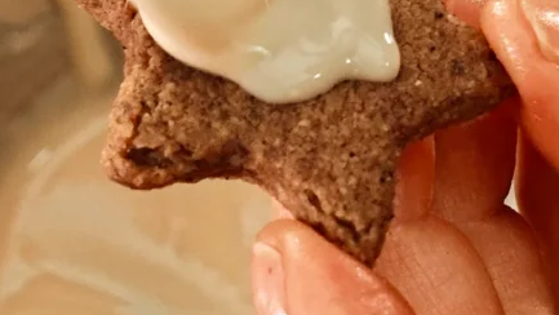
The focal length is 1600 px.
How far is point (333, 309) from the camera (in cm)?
17.8
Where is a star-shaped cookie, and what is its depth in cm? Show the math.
Pixel: (314, 132)
Endpoints: (111, 120), (480, 36)
Size in the image = √((480 − 111)² + (120 − 36)²) = 378 px
True size ≈ 4.6 cm
Distance = focal length × true size / size in the image = 1600 × 4.6 / 378 = 19.5 cm
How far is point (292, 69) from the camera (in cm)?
19.0
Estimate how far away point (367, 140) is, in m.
0.191
